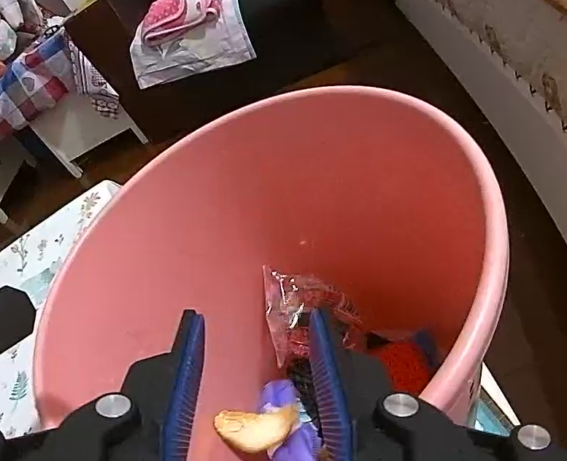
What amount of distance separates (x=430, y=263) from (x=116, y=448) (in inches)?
8.55

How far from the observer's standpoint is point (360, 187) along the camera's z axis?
26.0 cm

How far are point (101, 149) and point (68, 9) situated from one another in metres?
0.70

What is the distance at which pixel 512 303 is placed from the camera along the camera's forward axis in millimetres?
597

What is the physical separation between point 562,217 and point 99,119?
4.829ft

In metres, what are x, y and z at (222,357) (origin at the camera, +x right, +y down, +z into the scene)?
(-0.041, 0.089, 0.302)

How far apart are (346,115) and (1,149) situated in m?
2.19

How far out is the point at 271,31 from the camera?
47.09 inches

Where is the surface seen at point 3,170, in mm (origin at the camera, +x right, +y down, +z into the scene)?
(-1353, -279, 1865)

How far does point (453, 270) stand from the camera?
22.7 cm

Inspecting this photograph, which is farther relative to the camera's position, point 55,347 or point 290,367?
point 290,367

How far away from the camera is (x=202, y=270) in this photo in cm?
29.3

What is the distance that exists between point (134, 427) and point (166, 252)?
206 mm

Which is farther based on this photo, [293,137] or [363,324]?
[363,324]

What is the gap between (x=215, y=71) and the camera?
1.29 m

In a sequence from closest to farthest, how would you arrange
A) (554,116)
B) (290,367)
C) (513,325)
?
(290,367) < (554,116) < (513,325)

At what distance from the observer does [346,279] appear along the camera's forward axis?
1.051 feet

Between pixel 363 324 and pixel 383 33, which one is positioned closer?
pixel 363 324

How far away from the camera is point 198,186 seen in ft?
0.90

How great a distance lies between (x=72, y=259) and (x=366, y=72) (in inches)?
44.29

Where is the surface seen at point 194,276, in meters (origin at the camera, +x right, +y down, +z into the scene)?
(-0.058, 0.030, 0.289)

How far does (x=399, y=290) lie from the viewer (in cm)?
30.3

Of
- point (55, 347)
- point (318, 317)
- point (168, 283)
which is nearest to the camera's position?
point (318, 317)
